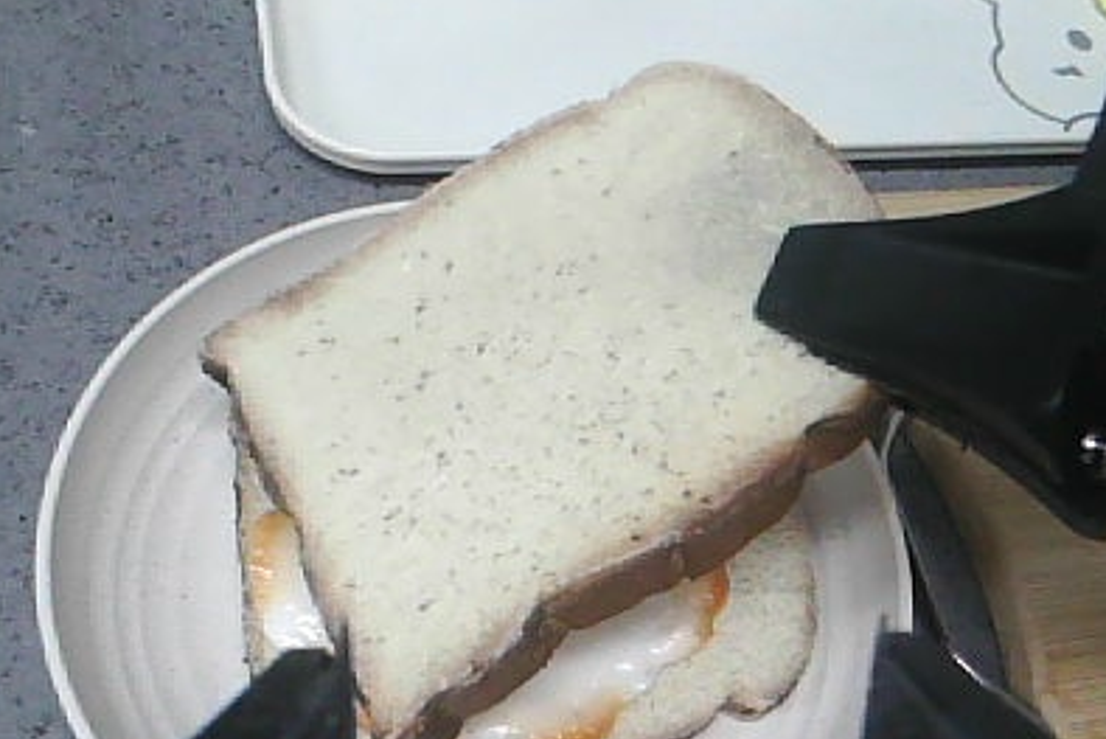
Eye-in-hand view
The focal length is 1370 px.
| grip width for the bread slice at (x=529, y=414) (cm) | 9.8 |
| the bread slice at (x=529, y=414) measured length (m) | 0.141 |
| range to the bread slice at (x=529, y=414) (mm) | 265 |
